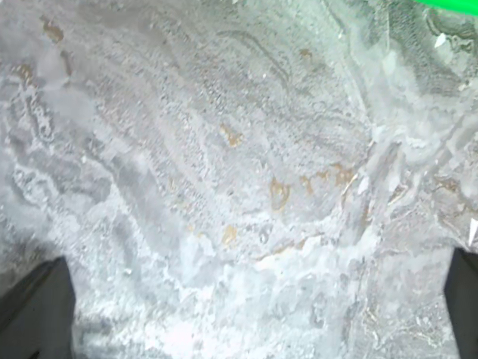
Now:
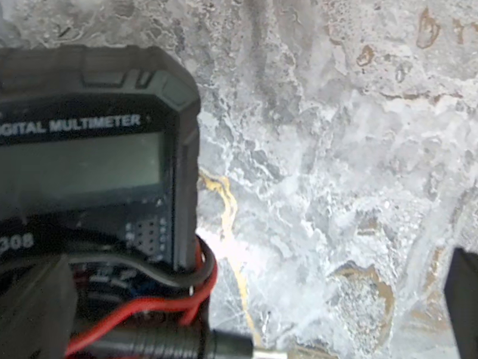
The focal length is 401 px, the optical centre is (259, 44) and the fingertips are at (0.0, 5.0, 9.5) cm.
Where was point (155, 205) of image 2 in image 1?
out of view
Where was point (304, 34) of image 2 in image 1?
[170, 238]
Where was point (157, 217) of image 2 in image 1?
out of view
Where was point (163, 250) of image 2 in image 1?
out of view
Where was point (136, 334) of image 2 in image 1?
out of view
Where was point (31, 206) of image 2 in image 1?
out of view
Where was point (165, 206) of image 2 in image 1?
out of view
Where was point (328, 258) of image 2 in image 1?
out of view
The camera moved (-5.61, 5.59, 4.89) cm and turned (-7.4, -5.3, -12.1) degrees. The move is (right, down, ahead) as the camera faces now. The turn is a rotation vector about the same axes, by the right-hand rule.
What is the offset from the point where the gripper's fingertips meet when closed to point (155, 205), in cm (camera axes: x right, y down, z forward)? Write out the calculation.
Match in image 1: out of view, so can't triangulate
Estimated depth ≈ 9.8 cm
Right of the camera ≈ -2.5 cm
Down from the camera ≈ 3.7 cm
From the fingertips = (right, down, depth) − fingertips = (-2.5, 3.7, 9.8) − (0.0, 5.0, 9.5) = (-2.5, -1.3, 0.3) cm
If I closed now, would that point be between the fingertips? maybe
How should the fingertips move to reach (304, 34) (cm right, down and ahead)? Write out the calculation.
Match in image 1: (170, 238)
Lens distortion: small, but non-square pixels can throw off triangulation
Estimated depth ≈ 15.5 cm
Right of the camera = (x − centre x) × depth / focal length = (304 − 259) × 15.5 / 401 = 1.7 cm
Down from the camera = (y − centre y) × depth / focal length = (34 − 44) × 15.5 / 401 = -0.4 cm
From the fingertips = (right, down, depth) − fingertips = (1.7, -0.4, 15.5) − (0.0, 5.0, 9.5) = (1.7, -5.4, 6.0) cm
If I closed now, would that point be between the fingertips? no
